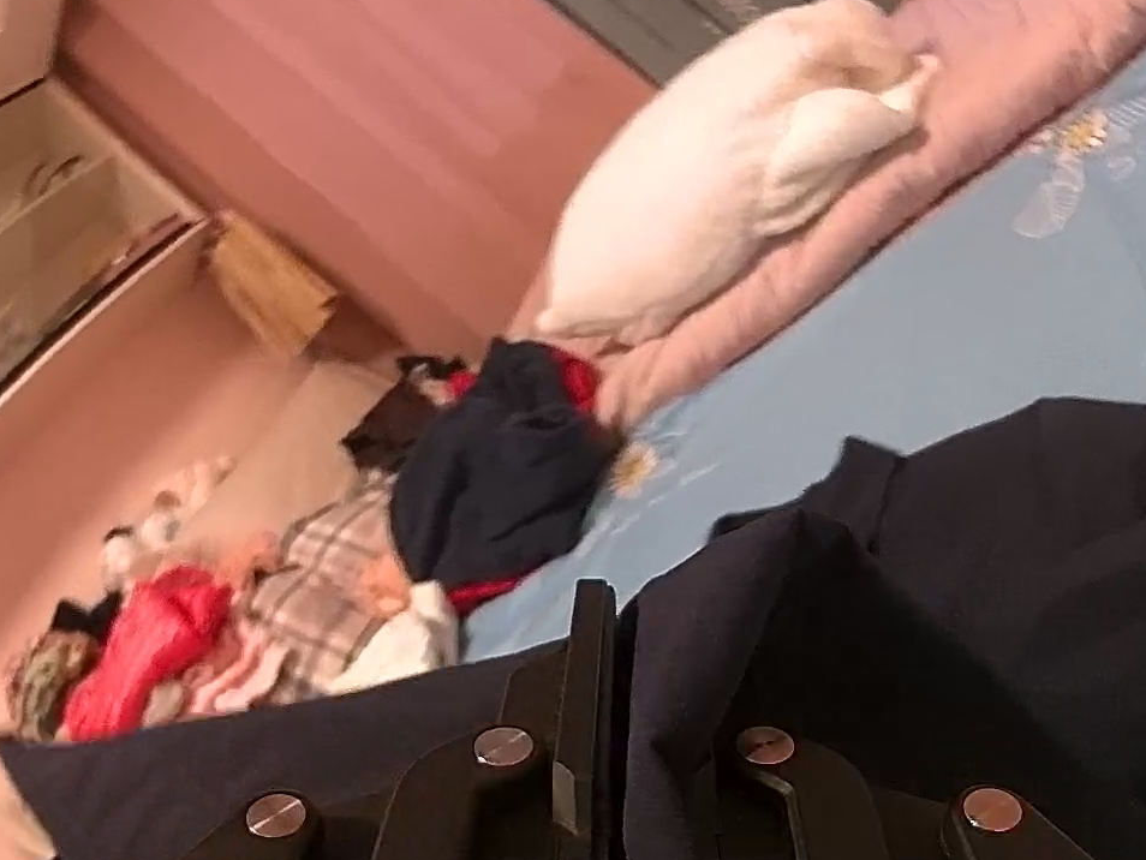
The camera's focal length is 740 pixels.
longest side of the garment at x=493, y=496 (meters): 0.321
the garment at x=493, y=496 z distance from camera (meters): 0.833
